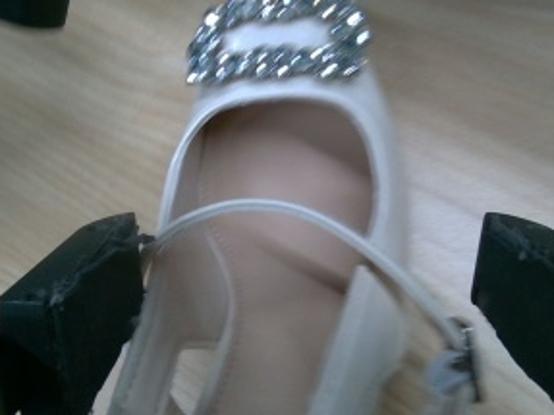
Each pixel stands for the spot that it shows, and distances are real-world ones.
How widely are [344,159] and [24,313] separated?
0.390 feet

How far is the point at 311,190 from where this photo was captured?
0.16 m

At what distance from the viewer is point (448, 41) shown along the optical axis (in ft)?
0.54

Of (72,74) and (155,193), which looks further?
(72,74)

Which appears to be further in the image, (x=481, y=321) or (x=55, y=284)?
(x=481, y=321)

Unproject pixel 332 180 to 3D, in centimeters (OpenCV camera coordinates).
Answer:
(2.1, -1.0, 15.7)

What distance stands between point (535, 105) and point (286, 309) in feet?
0.38

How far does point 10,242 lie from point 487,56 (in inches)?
8.40

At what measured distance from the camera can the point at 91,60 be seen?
19.9 cm

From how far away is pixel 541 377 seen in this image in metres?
0.07

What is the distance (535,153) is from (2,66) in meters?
0.24

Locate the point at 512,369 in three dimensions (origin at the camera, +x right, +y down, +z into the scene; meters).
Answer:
(0.076, 0.052, 0.134)

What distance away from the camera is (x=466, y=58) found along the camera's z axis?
0.531ft

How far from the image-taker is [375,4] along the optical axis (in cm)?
17.5

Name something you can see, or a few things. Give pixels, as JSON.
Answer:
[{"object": "cream shoe", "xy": [290, 271]}]

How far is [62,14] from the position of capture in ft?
0.39

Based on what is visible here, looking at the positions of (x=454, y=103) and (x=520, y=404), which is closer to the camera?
(x=520, y=404)

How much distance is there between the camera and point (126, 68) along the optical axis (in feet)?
0.64
